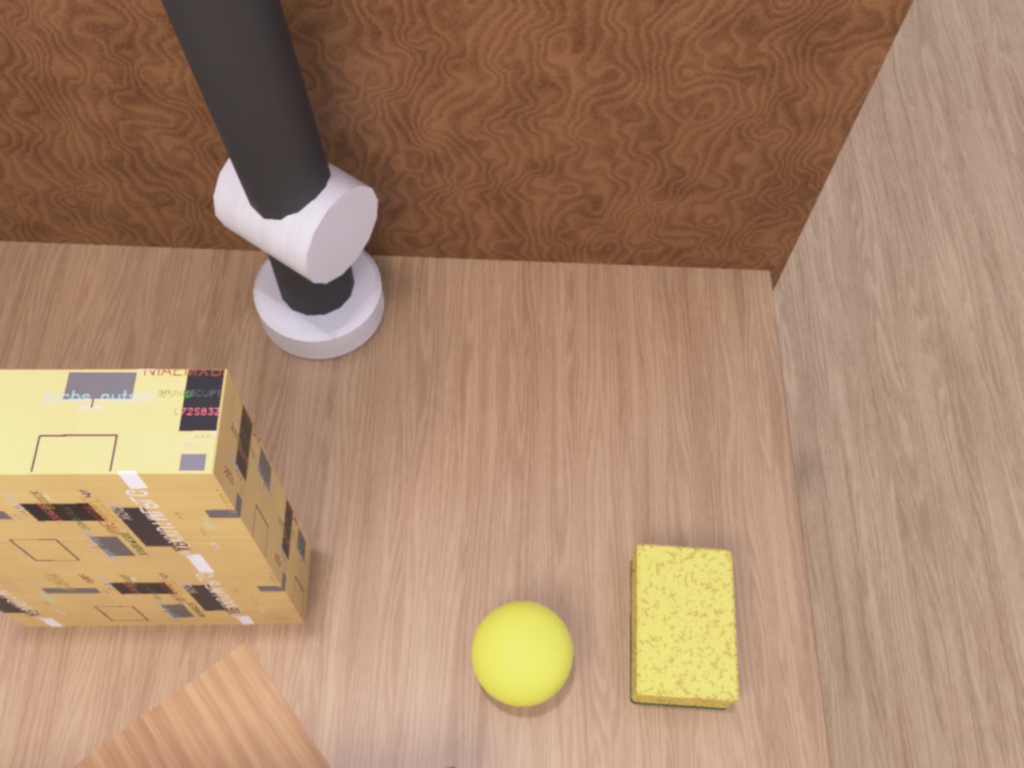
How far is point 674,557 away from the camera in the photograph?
2.194 ft

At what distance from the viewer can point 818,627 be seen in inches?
57.87

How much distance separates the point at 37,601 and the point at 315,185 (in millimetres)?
317

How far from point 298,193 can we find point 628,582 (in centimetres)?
35.1

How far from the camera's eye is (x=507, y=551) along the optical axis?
704 mm

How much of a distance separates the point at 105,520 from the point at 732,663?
395 millimetres

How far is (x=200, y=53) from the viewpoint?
1.672ft

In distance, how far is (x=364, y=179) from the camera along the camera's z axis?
0.74 meters

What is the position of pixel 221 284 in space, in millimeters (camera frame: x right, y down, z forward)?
(-240, -82, 804)

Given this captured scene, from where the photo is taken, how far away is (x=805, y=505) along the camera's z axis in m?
1.56

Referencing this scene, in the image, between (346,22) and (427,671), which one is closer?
(346,22)

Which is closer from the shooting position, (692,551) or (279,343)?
(692,551)

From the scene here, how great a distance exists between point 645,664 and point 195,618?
30.2cm

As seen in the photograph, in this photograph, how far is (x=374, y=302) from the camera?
762mm

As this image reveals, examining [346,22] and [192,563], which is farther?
[346,22]

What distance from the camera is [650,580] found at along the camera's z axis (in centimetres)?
66.0

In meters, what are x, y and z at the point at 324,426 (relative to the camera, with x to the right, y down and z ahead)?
(-0.144, 0.033, 0.746)
